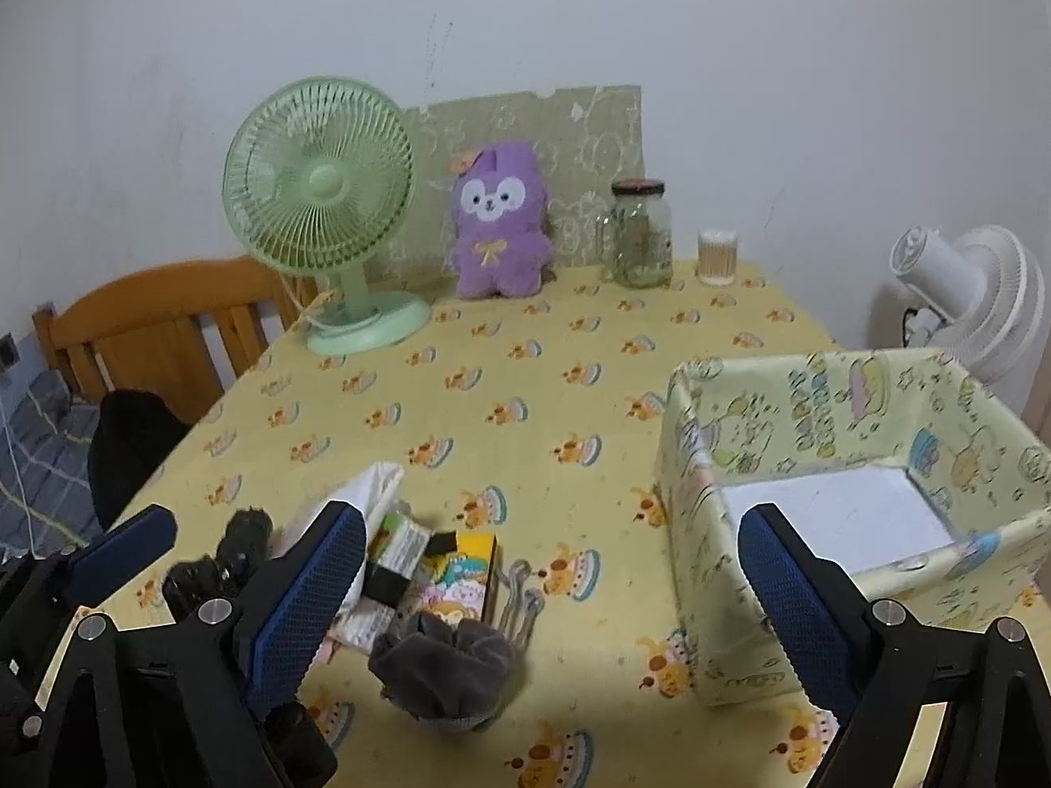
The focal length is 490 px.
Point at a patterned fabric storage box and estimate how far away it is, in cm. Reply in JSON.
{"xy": [743, 421], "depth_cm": 26.7}
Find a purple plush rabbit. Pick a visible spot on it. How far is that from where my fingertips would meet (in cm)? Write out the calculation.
Where the fingertips would meet: pixel (555, 508), depth: about 12.9 cm
Purple plush rabbit: pixel (504, 248), depth: about 62.8 cm
Forward = object depth - fingertip depth = 62.8 - 12.9 = 49.9 cm
Right of the fingertips: about -6.3 cm
Down from the fingertips: about -19.9 cm
Distance = sqrt(forward^2 + right^2 + down^2) = sqrt(49.9^2 + (-6.3)^2 + (-19.9)^2) = 54.1 cm
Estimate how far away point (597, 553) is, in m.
0.28
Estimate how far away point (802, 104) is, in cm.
60.8
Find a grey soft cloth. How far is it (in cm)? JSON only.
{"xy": [442, 674], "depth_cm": 16.2}
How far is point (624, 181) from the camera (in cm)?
62.1
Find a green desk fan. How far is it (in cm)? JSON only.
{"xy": [317, 180], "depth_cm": 41.8}
